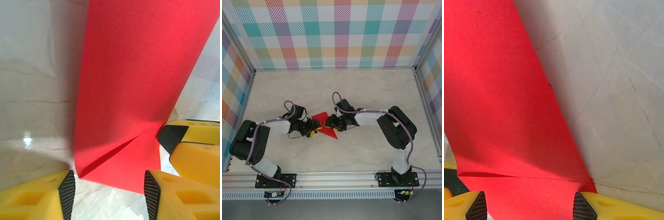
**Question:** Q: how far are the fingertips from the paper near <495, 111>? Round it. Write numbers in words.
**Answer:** Four centimetres

